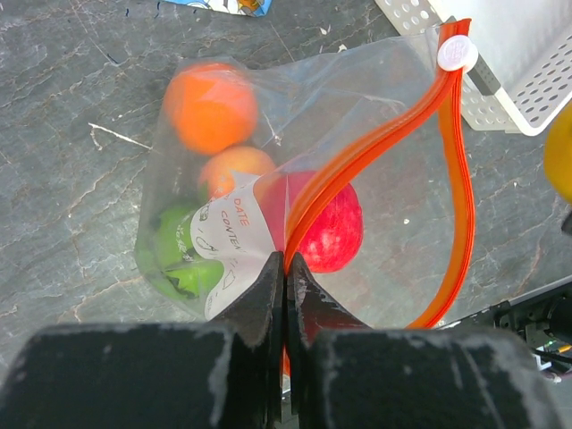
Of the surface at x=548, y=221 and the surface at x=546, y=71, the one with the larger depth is the surface at x=548, y=221.
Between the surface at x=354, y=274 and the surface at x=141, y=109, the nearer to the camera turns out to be the surface at x=141, y=109.
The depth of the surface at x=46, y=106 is 302 millimetres.
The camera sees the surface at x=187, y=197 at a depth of 334 millimetres.
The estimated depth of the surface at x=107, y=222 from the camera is 329 millimetres.
